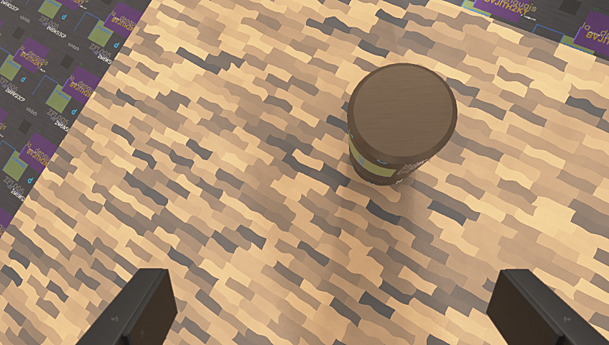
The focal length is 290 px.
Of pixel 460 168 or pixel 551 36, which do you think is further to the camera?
pixel 551 36

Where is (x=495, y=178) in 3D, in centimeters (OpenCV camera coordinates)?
(18.0, 0.6, 27.6)

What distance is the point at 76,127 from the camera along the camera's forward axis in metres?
0.364

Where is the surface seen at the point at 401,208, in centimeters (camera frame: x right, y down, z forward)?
(9.4, 3.5, 28.6)

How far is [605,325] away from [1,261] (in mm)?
623

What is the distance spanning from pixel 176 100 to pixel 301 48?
159mm

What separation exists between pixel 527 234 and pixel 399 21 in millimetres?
246

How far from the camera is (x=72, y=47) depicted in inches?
47.53

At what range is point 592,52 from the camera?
87.9cm

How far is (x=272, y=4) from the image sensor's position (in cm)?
34.6

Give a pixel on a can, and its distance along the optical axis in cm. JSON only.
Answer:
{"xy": [398, 121], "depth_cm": 17.8}

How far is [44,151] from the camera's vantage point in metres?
1.149

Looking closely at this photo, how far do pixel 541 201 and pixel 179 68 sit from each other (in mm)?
406

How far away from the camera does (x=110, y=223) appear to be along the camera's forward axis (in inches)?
13.19

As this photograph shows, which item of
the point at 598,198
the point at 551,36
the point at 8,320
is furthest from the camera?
the point at 551,36

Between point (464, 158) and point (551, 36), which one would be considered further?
point (551, 36)

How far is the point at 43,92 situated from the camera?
119.6 centimetres

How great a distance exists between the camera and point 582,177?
265 mm
